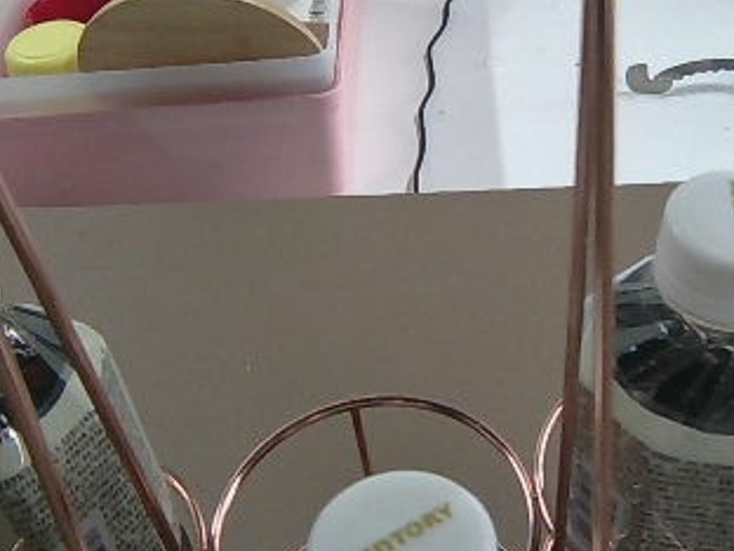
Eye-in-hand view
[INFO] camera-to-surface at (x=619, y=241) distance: 52.6 cm
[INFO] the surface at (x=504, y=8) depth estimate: 90.2 cm
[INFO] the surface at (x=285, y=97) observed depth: 65.1 cm
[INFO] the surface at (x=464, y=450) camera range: 44.9 cm
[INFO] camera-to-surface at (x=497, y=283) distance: 51.6 cm
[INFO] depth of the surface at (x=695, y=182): 22.4 cm
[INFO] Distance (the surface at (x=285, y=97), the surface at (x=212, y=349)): 20.2 cm
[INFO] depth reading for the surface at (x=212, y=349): 50.7 cm
